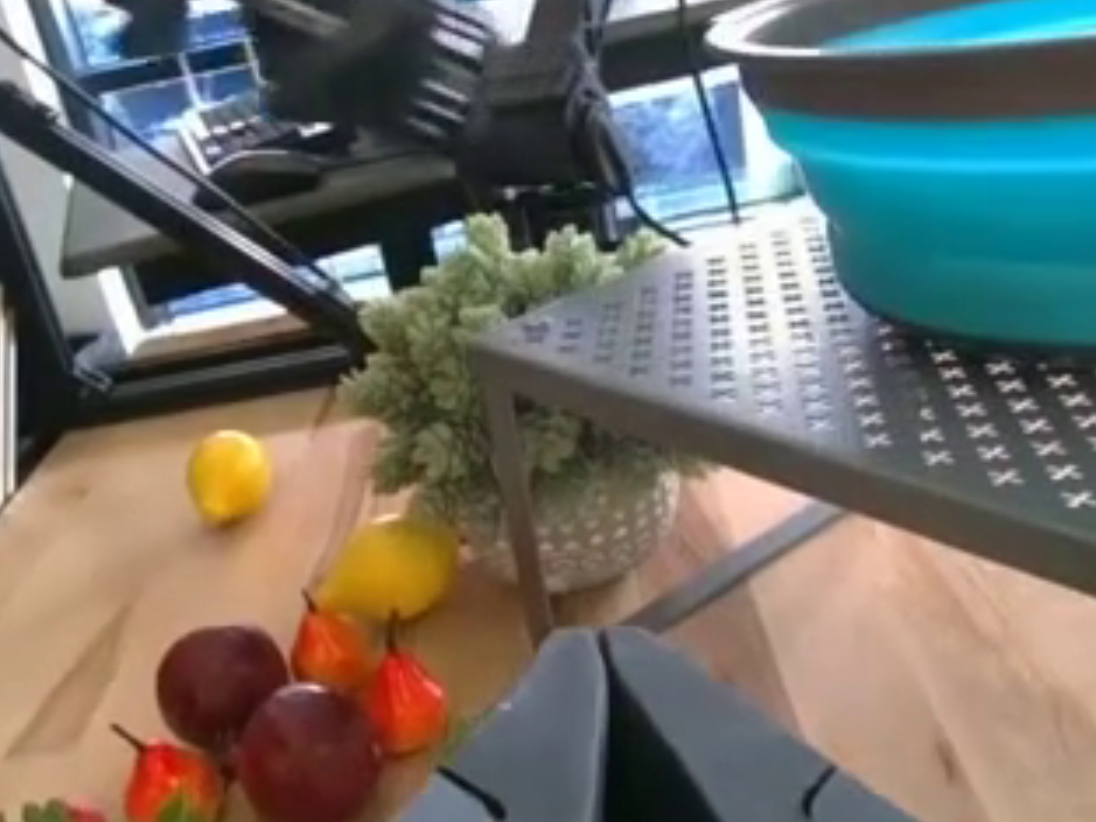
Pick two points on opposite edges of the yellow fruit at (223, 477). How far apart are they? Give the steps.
Real size ≈ 4.4 cm
Edge pixels: (190, 494), (269, 455)
Size in the image = √((269 - 190)² + (494 - 455)²) = 88 px
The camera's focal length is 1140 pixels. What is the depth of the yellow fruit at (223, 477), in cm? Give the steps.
Depth = focal length × real size / size in the image = 1140 × 4.4 / 88 = 57.0 cm
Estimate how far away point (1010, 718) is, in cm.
35.9
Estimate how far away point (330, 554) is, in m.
0.542
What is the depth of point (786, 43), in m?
0.338
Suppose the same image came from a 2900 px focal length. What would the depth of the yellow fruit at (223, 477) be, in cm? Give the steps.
Depth = focal length × real size / size in the image = 2900 × 4.4 / 88 = 145.0 cm
